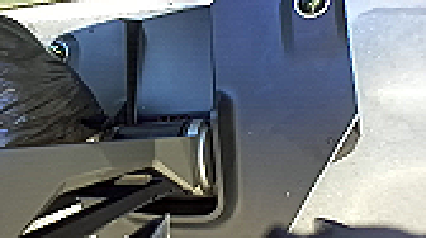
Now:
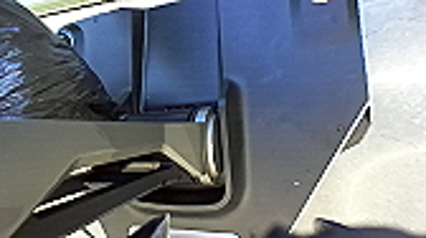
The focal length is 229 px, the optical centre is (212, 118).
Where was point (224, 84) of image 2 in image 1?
[216, 96]
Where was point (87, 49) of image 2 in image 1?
[82, 59]
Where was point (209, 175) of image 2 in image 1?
[201, 188]
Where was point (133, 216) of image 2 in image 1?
[127, 226]
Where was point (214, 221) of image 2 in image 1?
[206, 231]
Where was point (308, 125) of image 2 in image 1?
[298, 137]
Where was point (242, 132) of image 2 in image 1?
[234, 144]
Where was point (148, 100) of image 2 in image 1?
[143, 110]
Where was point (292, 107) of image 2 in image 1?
[283, 120]
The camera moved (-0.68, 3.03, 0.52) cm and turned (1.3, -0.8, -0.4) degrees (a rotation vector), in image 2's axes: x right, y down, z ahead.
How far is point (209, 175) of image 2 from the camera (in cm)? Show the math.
Same point in image 1: (201, 188)
Lens distortion: small
Corrected for the turn = (201, 188) rotated by (-1.3, 0.8, 0.4) degrees = (204, 194)
Disparity in y = 194 - 175 = 19 px
Pixels from centre = 194 - 118 = 76 px
Depth = (focal length * move down - pixels from centre * move ahead) / disparity = (229 * 3.03 - 76 * 0.52) / 19 = (693.87 - 39.52) / 19 = 654.35 / 19 = 34.4 cm
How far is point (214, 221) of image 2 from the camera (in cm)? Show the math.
Same point in image 1: (206, 231)
Lens distortion: small
Corrected for the turn = (206, 231) rotated by (-1.3, 0.8, 0.4) degrees = (208, 237)
Disparity in y = 237 - 221 = 16 px
Pixels from centre = 237 - 118 = 119 px
Depth = (focal length * move down - pixels from centre * move ahead) / disparity = (229 * 3.03 - 119 * 0.52) / 16 = (693.87 - 61.88) / 16 = 631.99 / 16 = 39.5 cm
